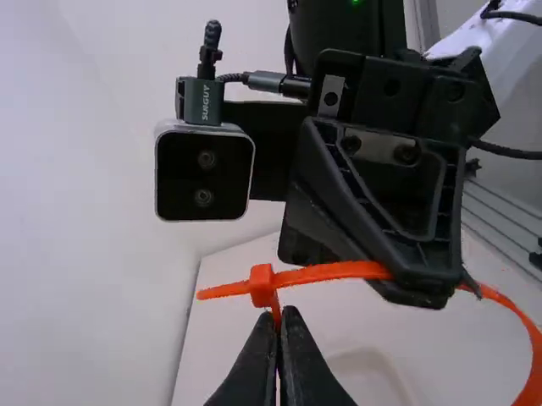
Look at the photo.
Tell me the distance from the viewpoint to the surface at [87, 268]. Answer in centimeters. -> 54.7 cm.
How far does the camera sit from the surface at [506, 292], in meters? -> 0.563 m.
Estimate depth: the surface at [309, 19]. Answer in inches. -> 7.8 in.
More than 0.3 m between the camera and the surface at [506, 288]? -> Yes.
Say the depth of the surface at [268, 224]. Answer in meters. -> 1.023 m.
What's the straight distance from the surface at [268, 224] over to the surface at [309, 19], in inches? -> 33.2 in.
